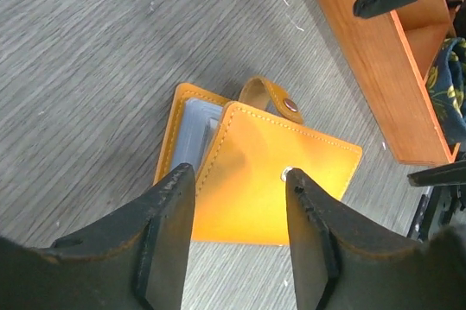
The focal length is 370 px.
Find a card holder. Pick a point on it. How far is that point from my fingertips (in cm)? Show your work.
Where the fingertips would meet: pixel (238, 171), depth: about 14.9 cm
Card holder: pixel (264, 143), depth: about 16.8 cm
Forward = object depth - fingertip depth = 16.8 - 14.9 = 1.9 cm
Right of the fingertips: about 1.1 cm
Down from the fingertips: about -1.0 cm
Distance = sqrt(forward^2 + right^2 + down^2) = sqrt(1.9^2 + 1.1^2 + (-1.0)^2) = 2.4 cm
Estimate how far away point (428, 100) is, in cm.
28.3
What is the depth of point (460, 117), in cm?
28.3
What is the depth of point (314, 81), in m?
0.268
